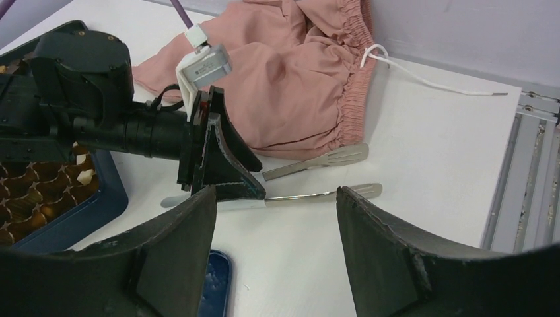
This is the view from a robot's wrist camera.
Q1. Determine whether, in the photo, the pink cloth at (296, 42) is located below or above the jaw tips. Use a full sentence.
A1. In the photo, the pink cloth at (296, 42) is above the jaw tips.

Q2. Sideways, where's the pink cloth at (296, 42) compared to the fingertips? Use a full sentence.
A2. Measured sideways from the fingers, the position of the pink cloth at (296, 42) is 0.034 meters right.

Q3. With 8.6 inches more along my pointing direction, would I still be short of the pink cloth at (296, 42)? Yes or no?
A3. yes

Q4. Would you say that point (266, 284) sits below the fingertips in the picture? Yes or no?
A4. Yes.

